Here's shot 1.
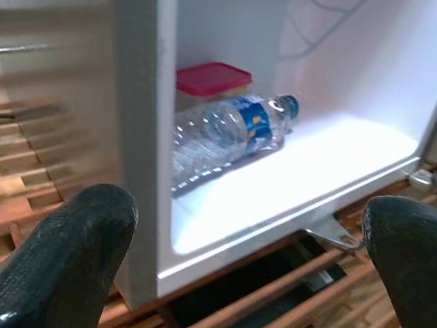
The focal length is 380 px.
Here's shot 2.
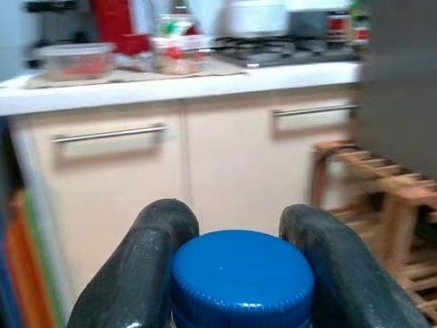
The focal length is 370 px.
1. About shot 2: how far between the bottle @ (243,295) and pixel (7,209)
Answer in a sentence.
The vector from the bottle @ (243,295) to pixel (7,209) has a length of 0.665 m.
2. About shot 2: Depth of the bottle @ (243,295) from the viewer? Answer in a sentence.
The camera sees the bottle @ (243,295) at a depth of 0.064 m.
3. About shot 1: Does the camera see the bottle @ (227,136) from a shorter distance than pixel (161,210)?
no
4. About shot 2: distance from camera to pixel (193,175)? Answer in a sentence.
By my estimate, pixel (193,175) is 0.772 m from the camera.
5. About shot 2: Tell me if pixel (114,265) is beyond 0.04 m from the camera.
yes
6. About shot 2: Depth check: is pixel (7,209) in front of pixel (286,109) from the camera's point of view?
yes
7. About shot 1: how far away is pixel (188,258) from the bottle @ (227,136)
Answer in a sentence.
The real-world distance between the bottle @ (227,136) and pixel (188,258) is approximately 0.125 m.
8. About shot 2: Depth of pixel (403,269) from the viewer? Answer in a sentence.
Pixel (403,269) appears at a camera distance of 0.638 m.
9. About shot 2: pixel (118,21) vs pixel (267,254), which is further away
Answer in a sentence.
Comparing pixel (118,21) with pixel (267,254), the object at greater depth is pixel (118,21).
